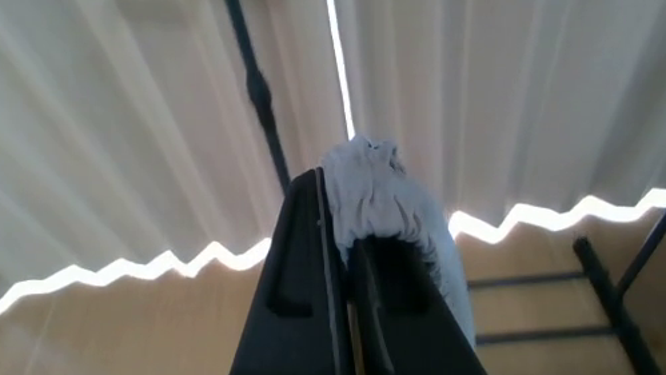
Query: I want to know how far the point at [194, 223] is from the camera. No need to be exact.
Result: Close to 131 centimeters.
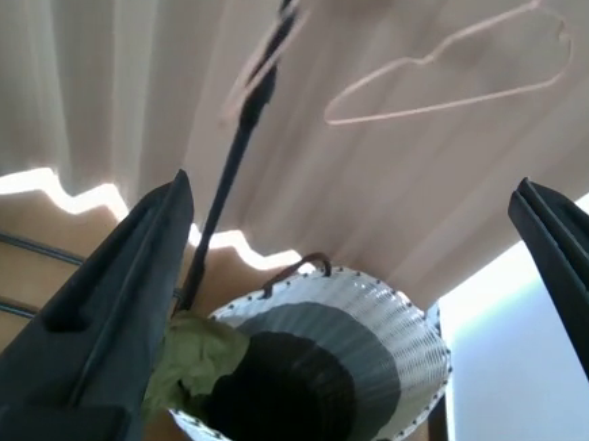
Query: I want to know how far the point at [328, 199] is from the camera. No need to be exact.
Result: Close to 123 centimeters.
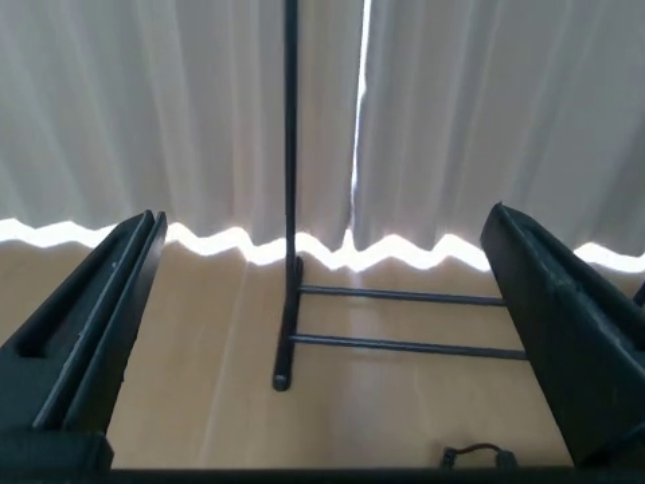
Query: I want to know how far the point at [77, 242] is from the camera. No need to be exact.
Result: Close to 125 centimeters.
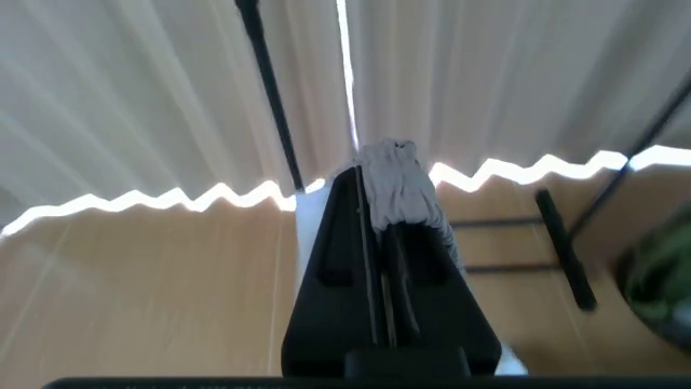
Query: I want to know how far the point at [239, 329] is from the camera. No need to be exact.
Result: Close to 101 centimeters.
